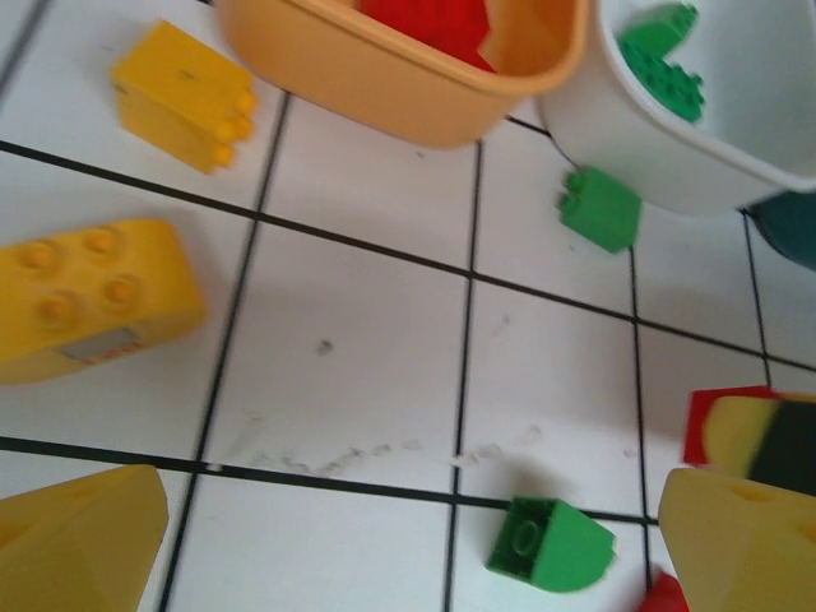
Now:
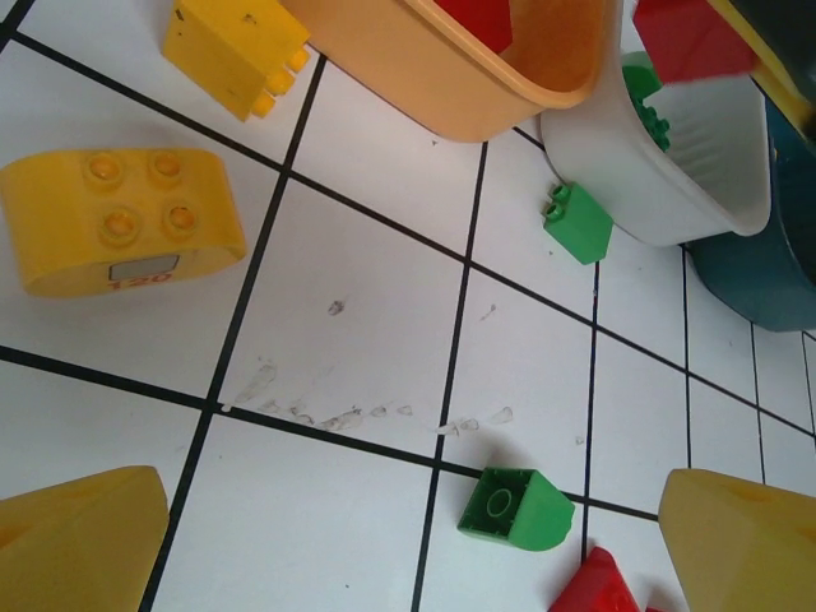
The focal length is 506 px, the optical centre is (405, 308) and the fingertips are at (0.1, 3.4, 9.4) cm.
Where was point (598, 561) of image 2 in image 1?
[664, 590]
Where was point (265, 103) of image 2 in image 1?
[225, 153]
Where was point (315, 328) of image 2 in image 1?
[302, 372]
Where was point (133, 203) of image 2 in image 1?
[72, 286]
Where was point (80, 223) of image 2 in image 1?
[19, 315]
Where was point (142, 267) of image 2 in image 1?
[96, 344]
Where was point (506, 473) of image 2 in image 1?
[532, 504]
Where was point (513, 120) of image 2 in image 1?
[492, 117]
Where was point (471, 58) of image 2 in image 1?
[424, 66]
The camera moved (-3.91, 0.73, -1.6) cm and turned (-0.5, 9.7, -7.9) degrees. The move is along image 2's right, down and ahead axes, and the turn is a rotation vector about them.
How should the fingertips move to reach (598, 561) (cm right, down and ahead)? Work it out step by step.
In image 1: (664, 590)
Lens distortion: small
With the camera's turn undone = (664, 590) rotated by (0.5, -9.7, 7.9) degrees = (526, 592)
Disparity in x = 526 - 598 = -72 px
Pixels from centre = 526 - 405 = 121 px
Depth = (focal length × move right - pixels from centre × move ahead) / disparity = (506 × (-3.91) - 121 × (-1.6)) / (-72) = (-1978.46 - (-193.6)) / (-72) = -1784.86 / (-72) = 24.8 cm
Right of the camera ≈ 9.6 cm
Down from the camera ≈ 12.5 cm
From the fingertips = (right, down, depth) - fingertips = (9.6, 12.5, 24.8) - (0.1, 3.4, 9.4) = (9.5, 9.1, 15.4) cm
Would closing now pinch that exact spot? no
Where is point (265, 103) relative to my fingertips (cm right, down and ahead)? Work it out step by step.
In image 1: (225, 153)
Lens distortion: small
With the camera's turn undone = (225, 153) rotated by (0.5, -9.7, 7.9) degrees = (147, 105)
Disparity in x = 147 - 265 = -118 px
Pixels from centre = 147 - 405 = -258 px
Depth = (focal length × move right - pixels from centre × move ahead) / disparity = (506 × (-3.91) - (-258) × (-1.6)) / (-118) = (-1978.46 - 412.8) / (-118) = -2391.26 / (-118) = 20.3 cm
Right of the camera = (x - centre x) × depth / focal length = (265 - 405) × 20.3 / 506 = -5.6 cm
Down from the camera = (y - centre y) × depth / focal length = (103 - 308) × 20.3 / 506 = -8.2 cm
From the fingertips = (right, down, depth) - fingertips = (-5.6, -8.2, 20.3) - (0.1, 3.4, 9.4) = (-5.7, -11.6, 10.9) cm
Would closing now pinch that exact spot? no
